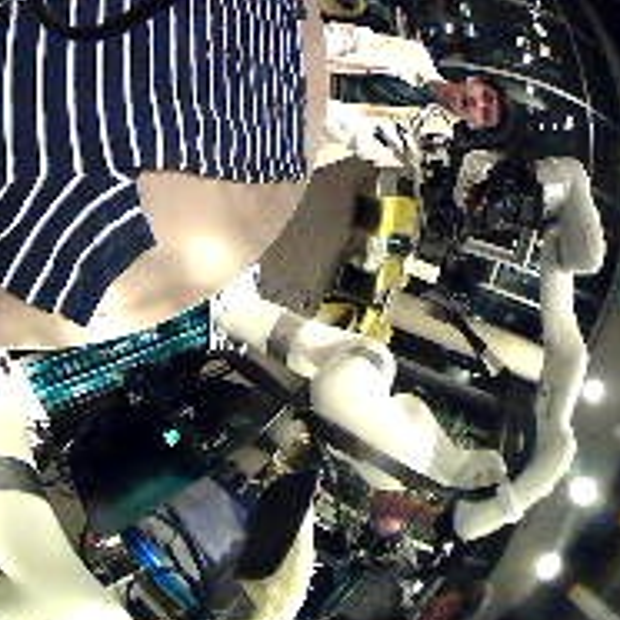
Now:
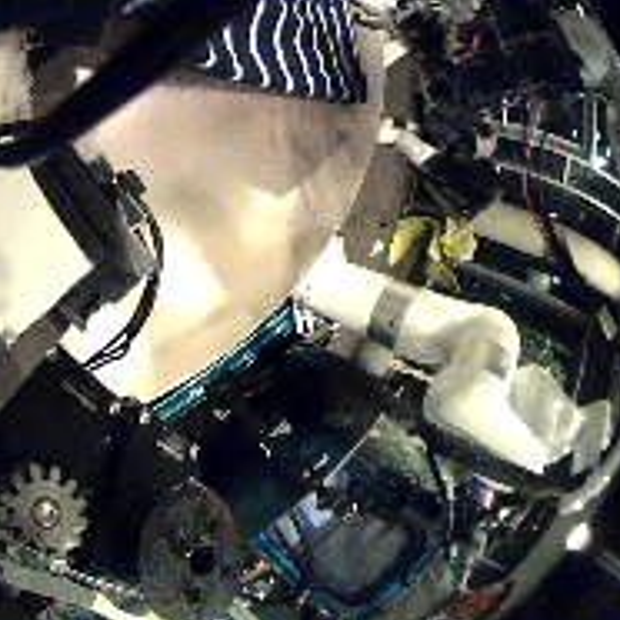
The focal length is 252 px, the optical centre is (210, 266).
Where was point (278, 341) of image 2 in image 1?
[194, 354]
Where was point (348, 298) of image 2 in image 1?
[253, 317]
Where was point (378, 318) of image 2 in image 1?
[275, 333]
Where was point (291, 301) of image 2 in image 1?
[207, 314]
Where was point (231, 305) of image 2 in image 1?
[167, 286]
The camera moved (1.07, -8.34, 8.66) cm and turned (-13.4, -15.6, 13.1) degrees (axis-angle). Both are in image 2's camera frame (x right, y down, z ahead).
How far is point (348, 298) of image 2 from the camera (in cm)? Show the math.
In image 1: (253, 317)
Lens distortion: too large to triangulate
Depth ≈ 32.0 cm
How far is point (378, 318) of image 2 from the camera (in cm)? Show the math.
In image 1: (275, 333)
Lens distortion: too large to triangulate
Depth ≈ 28.4 cm
